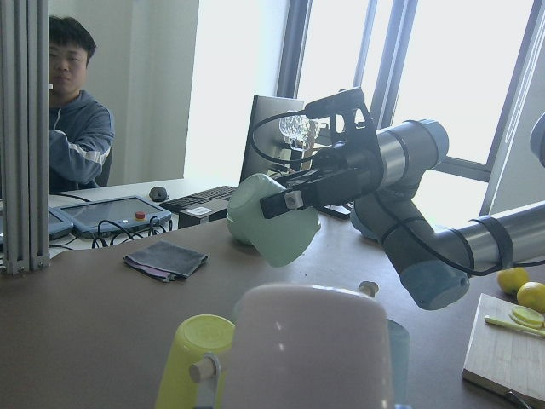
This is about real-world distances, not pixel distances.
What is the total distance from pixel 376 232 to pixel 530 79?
1.66m

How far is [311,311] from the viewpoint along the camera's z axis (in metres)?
0.15

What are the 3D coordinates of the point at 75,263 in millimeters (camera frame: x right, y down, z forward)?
(-473, 136, 948)

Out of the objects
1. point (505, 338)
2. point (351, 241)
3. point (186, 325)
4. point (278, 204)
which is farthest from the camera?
point (351, 241)

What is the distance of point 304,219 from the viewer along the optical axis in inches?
22.50

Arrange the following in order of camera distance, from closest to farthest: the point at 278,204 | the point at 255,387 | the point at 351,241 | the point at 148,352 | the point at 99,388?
the point at 255,387
the point at 278,204
the point at 99,388
the point at 148,352
the point at 351,241

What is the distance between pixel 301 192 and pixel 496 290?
917 mm

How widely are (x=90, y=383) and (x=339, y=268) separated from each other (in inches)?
27.62

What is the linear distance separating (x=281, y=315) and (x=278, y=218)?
40.3 centimetres

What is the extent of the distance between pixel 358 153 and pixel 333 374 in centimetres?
42.2

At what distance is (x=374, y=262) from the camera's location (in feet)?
3.94

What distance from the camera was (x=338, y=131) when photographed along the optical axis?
56.1cm

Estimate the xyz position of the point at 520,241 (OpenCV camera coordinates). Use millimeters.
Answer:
(346, 48, 552)

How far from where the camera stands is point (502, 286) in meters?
1.10

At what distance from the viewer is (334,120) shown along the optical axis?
0.54 meters

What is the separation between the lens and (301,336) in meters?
0.14

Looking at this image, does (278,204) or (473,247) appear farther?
(473,247)

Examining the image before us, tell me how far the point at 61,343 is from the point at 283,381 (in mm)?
631

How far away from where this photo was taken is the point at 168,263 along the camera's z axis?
0.94 meters

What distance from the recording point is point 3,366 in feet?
1.89

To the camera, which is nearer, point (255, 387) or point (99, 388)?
point (255, 387)

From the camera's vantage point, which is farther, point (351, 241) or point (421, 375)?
point (351, 241)

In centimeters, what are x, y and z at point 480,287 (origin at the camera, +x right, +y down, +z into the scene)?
(60.5, 23.5, 115.2)
